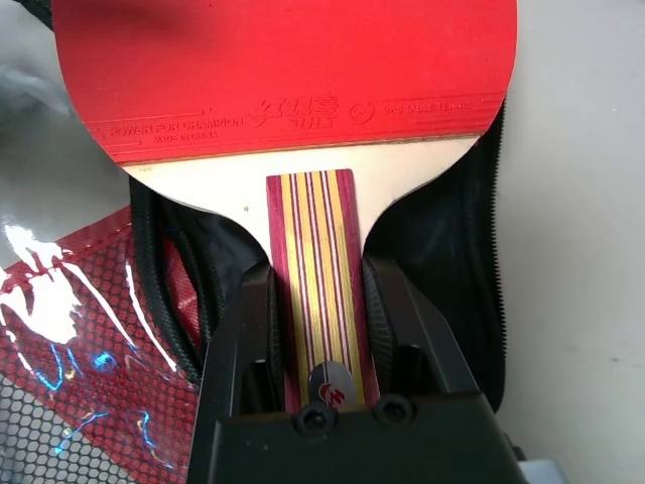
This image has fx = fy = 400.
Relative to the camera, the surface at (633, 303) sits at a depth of 6.3 inches.
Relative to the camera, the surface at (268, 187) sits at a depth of 4.9 inches.
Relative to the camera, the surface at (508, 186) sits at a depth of 6.7 inches.
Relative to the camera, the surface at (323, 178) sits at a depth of 4.8 inches.
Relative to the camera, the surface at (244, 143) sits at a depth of 4.9 inches.
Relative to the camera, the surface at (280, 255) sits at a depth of 4.7 inches.
